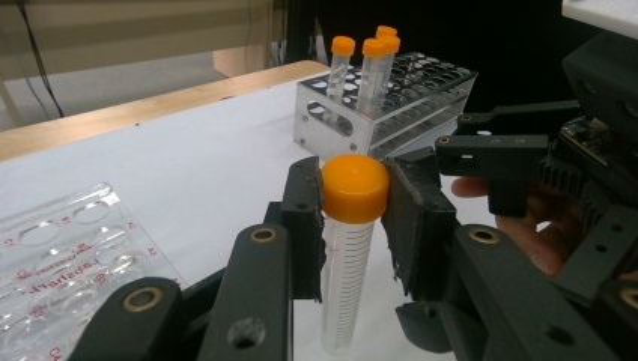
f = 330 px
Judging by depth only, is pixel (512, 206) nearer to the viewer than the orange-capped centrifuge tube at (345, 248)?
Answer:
no
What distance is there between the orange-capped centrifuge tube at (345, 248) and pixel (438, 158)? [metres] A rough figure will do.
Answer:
0.10
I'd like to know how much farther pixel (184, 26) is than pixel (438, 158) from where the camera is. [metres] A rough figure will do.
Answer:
1.29
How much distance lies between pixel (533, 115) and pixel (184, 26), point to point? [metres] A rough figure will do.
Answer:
1.62
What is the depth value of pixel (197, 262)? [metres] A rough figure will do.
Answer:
0.25
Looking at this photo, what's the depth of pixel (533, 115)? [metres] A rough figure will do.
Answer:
0.16
